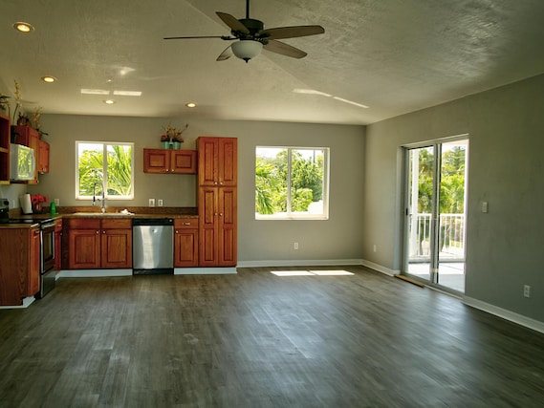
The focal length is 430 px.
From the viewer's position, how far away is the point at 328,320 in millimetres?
4559

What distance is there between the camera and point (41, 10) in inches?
165

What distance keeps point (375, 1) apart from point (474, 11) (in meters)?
0.78

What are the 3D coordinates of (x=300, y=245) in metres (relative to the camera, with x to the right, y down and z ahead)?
(0.52, 0.75, 7.90)

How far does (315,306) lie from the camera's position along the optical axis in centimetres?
511

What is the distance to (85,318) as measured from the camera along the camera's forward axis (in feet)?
14.7

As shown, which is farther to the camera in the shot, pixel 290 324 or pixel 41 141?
pixel 41 141

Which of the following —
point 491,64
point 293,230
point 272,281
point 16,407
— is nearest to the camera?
point 16,407

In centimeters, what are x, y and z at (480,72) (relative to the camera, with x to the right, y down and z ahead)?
(218, -138, 460)

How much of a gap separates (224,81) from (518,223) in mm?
3970

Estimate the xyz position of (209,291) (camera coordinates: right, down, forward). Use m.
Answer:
(-0.83, 1.17, 5.77)

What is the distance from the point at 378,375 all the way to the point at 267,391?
33.8 inches

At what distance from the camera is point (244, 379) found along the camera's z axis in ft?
10.1

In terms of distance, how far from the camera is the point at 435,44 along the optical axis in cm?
417

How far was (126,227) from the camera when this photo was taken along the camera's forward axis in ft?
21.9

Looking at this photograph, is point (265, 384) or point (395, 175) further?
point (395, 175)

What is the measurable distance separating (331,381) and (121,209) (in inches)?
204

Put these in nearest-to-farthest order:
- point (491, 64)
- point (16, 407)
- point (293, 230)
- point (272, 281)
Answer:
point (16, 407), point (491, 64), point (272, 281), point (293, 230)

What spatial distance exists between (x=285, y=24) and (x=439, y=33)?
57.9 inches

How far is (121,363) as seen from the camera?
10.9 ft

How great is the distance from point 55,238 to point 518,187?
5996mm

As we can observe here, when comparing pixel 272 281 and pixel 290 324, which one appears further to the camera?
pixel 272 281

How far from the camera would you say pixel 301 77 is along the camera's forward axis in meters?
5.88
